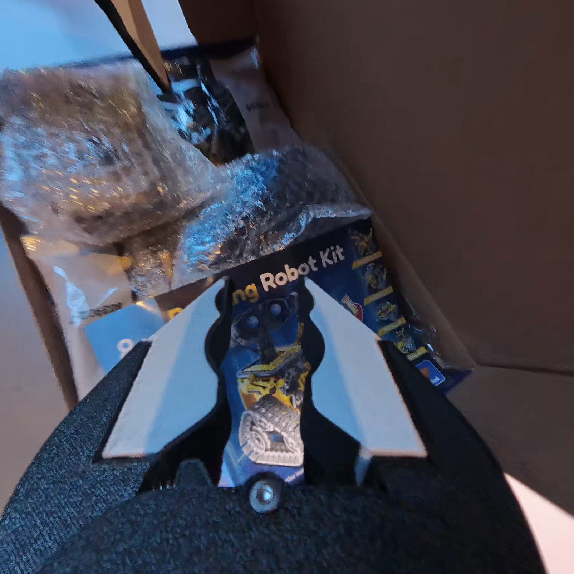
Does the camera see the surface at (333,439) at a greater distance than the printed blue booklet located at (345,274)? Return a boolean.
false

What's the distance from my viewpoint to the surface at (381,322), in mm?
192 mm

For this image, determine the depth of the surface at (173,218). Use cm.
17.5 cm

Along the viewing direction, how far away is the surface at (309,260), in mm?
176 mm

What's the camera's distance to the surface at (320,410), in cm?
7.0 cm

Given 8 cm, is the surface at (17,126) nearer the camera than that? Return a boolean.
false

